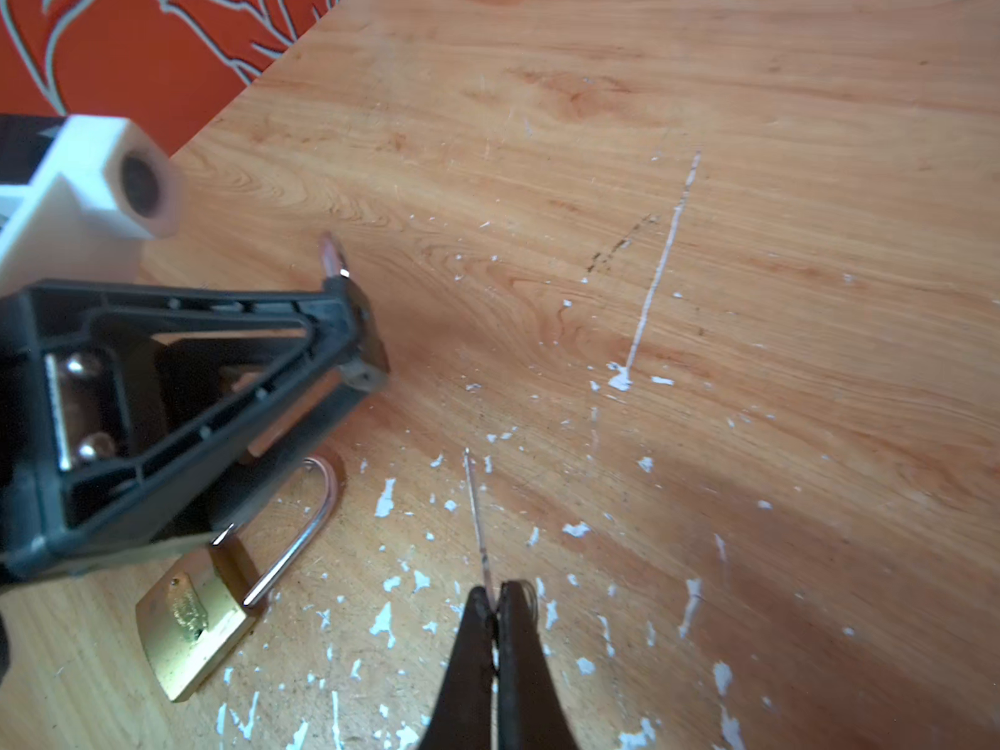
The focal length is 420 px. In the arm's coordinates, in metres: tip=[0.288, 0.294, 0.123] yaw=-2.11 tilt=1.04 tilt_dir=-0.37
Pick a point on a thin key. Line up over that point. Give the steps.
Thin key: at (476, 516)
Spot straight below the gripper: (558, 622)
Offset right in the picture ≈ -0.038 m
Offset up in the picture ≈ 0.044 m
Picture right, in the arm's axes = (cos(yaw), sin(yaw)) = (cos(-2.11), sin(-2.11)) = (-0.513, -0.858)
Picture up, in the arm's axes = (-sin(yaw), cos(yaw)) = (0.858, -0.513)
Move = offset right × picture right + offset up × picture up = -0.038 × (-0.513, -0.858) + 0.044 × (0.858, -0.513) = (0.057, 0.010) m
Target = tip + move = (0.288, 0.294) + (0.057, 0.010) = (0.345, 0.304) m
Length of the move = √(0.057² + 0.010²) = 0.058 m
Lined up to begin with (within 0.02 m)? 0.058 ≥ 0.02, so no
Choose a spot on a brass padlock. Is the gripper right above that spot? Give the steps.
Brass padlock: at (191, 620)
Spot straight below the gripper: (558, 622)
Offset right in the picture ≈ -0.180 m
Offset up in the picture ≈ 0.002 m
Picture right, in the arm's axes = (cos(yaw), sin(yaw)) = (cos(-2.11), sin(-2.11)) = (-0.513, -0.858)
Picture up, in the arm's axes = (-sin(yaw), cos(yaw)) = (0.858, -0.513)
Move = offset right × picture right + offset up × picture up = -0.180 × (-0.513, -0.858) + 0.002 × (0.858, -0.513) = (0.094, 0.153) m
Target = tip + move = (0.288, 0.294) + (0.094, 0.153) = (0.382, 0.447) m
Length of the move = √(0.094² + 0.153²) = 0.180 m
Lined up (within 0.02 m)? 0.180 ≥ 0.02, so no
